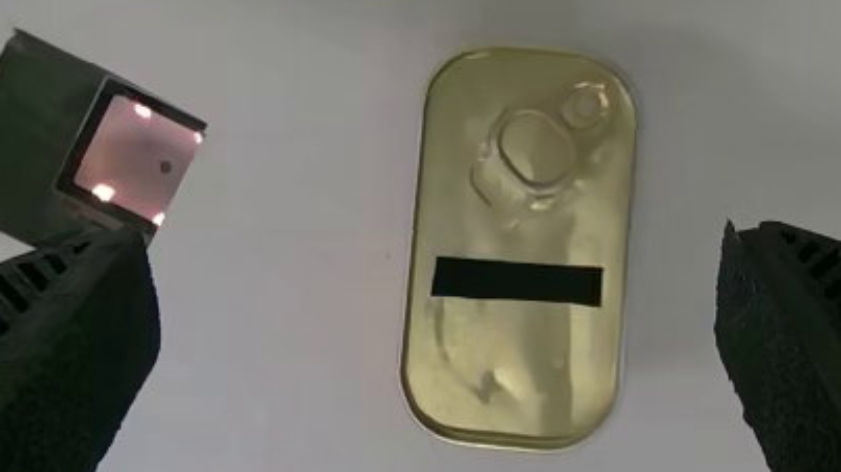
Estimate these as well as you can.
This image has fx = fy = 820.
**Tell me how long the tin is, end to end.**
12.7 centimetres

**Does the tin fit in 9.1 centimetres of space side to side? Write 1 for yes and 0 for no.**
1

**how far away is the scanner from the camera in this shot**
26.6 centimetres

